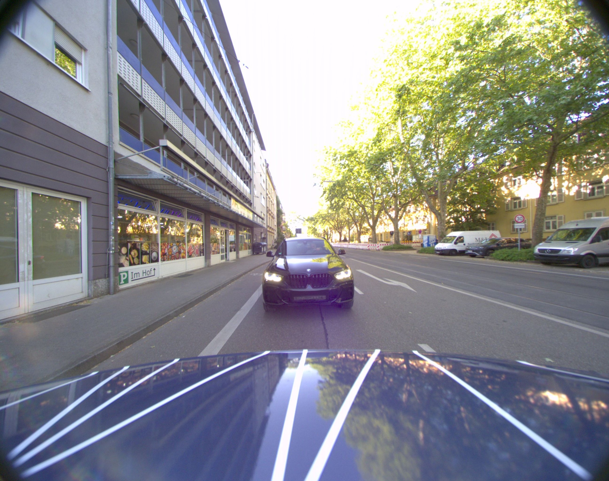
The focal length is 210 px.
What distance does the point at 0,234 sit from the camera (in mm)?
3713

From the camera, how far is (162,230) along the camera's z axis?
79.5ft

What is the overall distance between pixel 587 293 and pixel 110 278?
13.2 m

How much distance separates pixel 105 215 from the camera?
18.0 ft

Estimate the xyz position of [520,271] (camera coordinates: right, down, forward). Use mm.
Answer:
(10511, 1387, 10468)

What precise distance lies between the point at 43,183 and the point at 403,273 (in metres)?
11.9

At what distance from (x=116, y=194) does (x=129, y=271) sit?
2328 mm

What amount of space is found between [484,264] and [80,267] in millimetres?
19382

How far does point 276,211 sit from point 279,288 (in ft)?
167

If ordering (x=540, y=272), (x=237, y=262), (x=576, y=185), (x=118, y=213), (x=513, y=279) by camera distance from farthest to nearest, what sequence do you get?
1. (x=576, y=185)
2. (x=237, y=262)
3. (x=540, y=272)
4. (x=513, y=279)
5. (x=118, y=213)

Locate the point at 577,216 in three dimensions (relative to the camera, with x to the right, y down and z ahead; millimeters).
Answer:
(27050, -2636, 21309)

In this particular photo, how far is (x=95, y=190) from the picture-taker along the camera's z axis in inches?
210

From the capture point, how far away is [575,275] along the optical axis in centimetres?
926

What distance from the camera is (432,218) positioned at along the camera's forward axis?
43245 millimetres

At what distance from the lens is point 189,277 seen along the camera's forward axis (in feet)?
31.1

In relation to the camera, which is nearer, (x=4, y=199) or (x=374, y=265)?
(x=4, y=199)

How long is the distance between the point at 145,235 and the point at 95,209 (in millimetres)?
22443

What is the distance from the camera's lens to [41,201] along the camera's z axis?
4.27 m

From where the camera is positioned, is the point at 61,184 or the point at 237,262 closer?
the point at 61,184

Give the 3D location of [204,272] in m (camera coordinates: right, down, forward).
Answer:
(-5.16, 1.52, 10.91)

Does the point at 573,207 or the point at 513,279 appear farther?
the point at 573,207

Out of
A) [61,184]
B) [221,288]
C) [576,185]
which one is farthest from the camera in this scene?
[576,185]

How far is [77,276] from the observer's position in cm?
495
